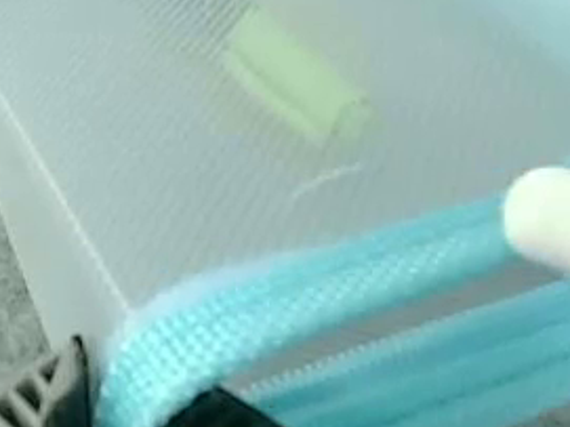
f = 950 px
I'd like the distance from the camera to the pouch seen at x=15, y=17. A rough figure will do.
Around 21 cm.
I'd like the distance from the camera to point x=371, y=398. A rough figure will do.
Around 14 cm.
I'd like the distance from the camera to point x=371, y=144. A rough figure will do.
Around 18 cm.
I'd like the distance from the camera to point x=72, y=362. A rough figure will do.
Around 12 cm.
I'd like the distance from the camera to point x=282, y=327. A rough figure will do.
Around 12 cm.
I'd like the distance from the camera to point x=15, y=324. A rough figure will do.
Around 20 cm.
